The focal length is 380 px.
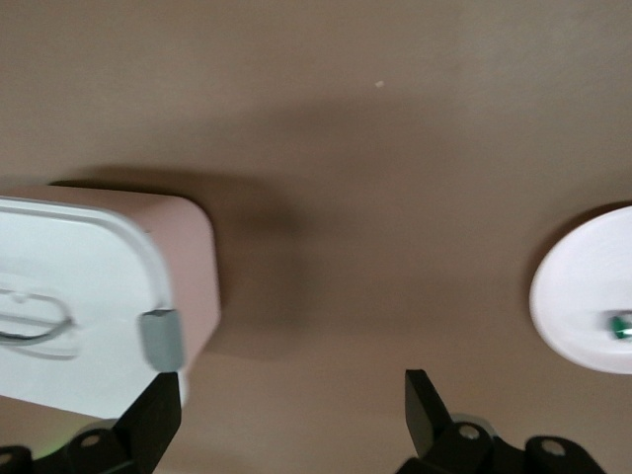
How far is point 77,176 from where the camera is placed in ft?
1.592

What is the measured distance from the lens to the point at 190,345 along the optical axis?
0.406 m

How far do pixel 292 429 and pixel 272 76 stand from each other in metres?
0.480

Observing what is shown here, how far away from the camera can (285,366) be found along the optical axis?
0.522 meters

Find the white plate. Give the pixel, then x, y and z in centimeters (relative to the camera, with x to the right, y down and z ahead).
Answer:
(592,297), at (28.3, 6.1, 39.1)

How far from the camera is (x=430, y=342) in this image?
457mm

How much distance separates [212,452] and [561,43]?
2.331 feet

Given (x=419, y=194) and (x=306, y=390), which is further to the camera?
(x=306, y=390)

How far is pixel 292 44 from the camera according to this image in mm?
373

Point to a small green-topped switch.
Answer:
(620,326)

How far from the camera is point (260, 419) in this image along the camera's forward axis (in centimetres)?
57.0

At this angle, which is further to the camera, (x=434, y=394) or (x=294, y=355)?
(x=294, y=355)

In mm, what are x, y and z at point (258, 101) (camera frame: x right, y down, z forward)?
(-63, -144, 401)

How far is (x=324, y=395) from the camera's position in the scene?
0.524 metres

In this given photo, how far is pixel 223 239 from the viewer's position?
470 mm

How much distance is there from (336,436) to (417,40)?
512 mm

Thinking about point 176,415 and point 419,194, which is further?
point 419,194

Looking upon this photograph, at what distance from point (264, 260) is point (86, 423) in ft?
1.630

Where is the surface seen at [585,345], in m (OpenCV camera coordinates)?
(0.287, 0.115, 0.406)
